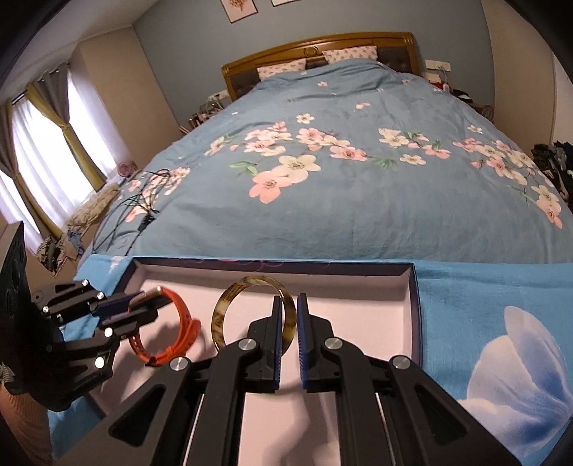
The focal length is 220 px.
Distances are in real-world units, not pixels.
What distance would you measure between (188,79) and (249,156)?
93.06 inches

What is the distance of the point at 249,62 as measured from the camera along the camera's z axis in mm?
1490

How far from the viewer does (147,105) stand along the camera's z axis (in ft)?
5.784

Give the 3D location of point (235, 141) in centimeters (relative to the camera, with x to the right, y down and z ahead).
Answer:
(-15.4, -31.6, 58.1)

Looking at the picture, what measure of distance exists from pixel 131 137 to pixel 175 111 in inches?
28.11

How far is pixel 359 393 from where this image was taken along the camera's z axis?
2.05 inches

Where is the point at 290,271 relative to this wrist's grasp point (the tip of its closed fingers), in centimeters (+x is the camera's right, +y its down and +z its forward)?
(0.1, -2.0, 3.4)

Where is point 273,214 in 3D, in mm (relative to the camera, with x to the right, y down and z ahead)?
(-23, -56, 355)

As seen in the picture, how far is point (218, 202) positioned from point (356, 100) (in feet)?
2.682

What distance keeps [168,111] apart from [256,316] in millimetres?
2995

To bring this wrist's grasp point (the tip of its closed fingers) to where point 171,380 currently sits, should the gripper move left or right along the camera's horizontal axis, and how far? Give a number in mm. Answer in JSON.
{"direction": "left", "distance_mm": 38}

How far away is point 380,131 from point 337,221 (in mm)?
434

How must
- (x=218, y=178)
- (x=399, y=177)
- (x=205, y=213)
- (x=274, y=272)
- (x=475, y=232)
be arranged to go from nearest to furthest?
(x=274, y=272) → (x=475, y=232) → (x=399, y=177) → (x=205, y=213) → (x=218, y=178)

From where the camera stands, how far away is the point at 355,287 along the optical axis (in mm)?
153

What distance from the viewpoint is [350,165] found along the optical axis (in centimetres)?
40.1

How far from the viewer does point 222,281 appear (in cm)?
19.4

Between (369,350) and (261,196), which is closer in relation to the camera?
(369,350)

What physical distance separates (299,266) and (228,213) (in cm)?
26.4

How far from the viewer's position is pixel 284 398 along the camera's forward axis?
4.77 inches

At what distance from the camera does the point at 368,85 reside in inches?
39.55

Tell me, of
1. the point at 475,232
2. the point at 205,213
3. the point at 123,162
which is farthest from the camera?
the point at 123,162

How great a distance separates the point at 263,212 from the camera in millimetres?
362

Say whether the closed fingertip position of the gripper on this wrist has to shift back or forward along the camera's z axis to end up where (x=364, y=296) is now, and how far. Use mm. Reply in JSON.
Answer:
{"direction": "forward", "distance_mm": 23}

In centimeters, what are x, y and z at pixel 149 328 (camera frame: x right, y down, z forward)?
(-14.6, 8.4, 18.8)

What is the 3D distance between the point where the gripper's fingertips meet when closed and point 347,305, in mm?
49

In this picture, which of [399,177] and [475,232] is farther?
[399,177]

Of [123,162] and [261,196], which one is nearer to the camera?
[261,196]
